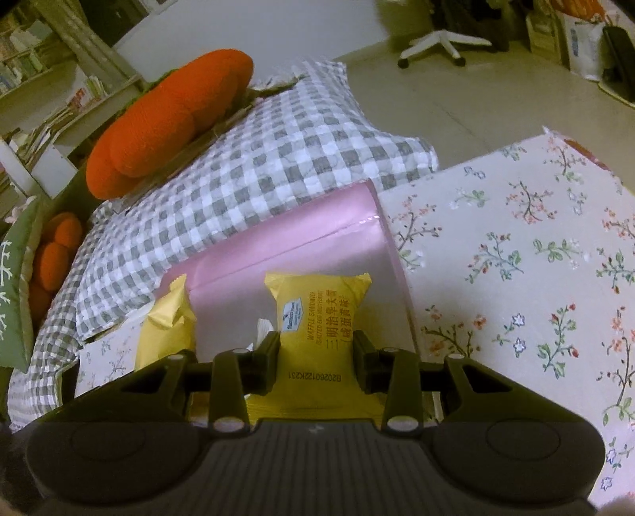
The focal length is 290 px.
Which lies at the greater depth: the surface at (120, 300) or the surface at (423, 123)? Return JSON.
Answer: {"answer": "surface at (423, 123)"}
Estimate the camera's range to the surface at (372, 386). (in centimeters) Return JSON.
Answer: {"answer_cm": 9.9}
How far into the scene is the surface at (90, 216), counting from the camera, in centimeters? Return JSON.
Answer: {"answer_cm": 61.6}
Depth estimate for the surface at (447, 74), please. (in centimeters) Return JSON.
Answer: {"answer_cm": 108.6}
